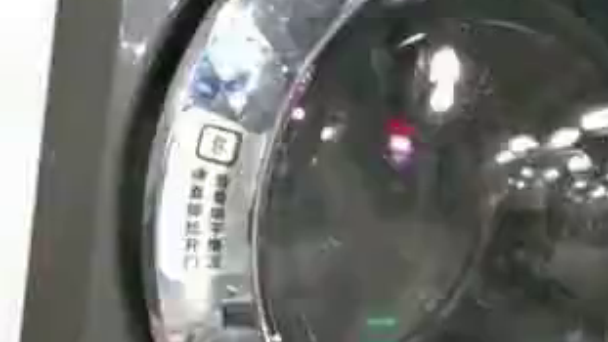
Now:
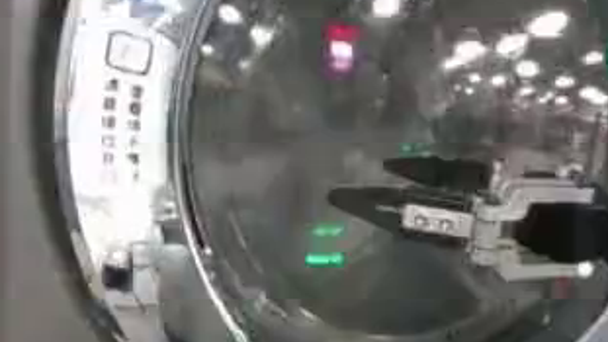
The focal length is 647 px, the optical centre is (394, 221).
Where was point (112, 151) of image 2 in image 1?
[195, 237]
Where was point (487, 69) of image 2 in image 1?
[539, 163]
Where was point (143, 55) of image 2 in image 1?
[231, 147]
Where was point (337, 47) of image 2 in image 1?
[396, 142]
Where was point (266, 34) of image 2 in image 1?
[331, 129]
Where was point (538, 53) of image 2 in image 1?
[590, 148]
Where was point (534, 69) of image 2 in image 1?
[586, 163]
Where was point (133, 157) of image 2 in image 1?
[215, 243]
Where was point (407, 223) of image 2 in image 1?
moved
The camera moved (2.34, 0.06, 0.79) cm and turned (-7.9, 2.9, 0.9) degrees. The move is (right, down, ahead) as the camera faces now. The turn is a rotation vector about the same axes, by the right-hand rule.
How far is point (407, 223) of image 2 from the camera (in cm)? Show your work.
Match in image 1: it moved, so can't triangulate
Depth by eye ≈ 25.4 cm
